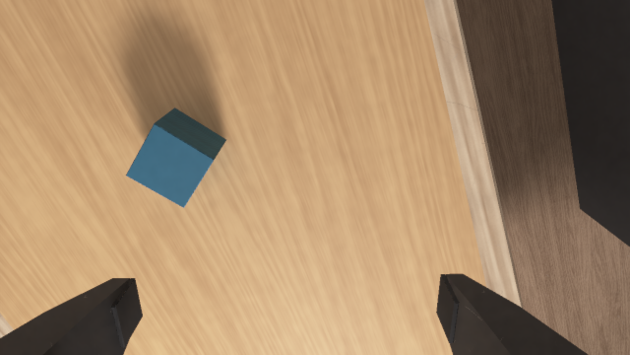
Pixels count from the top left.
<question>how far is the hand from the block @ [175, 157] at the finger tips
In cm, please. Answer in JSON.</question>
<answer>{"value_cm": 9.1}</answer>
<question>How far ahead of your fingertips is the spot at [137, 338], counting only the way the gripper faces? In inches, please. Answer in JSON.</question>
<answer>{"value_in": 4.0}</answer>
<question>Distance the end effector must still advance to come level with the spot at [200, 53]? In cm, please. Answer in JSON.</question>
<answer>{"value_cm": 9.6}</answer>
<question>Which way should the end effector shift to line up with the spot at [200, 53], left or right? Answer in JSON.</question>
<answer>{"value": "left"}</answer>
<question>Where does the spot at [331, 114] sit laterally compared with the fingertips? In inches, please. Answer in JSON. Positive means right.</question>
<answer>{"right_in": 0.7}</answer>
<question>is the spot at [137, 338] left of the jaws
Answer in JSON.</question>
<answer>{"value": true}</answer>
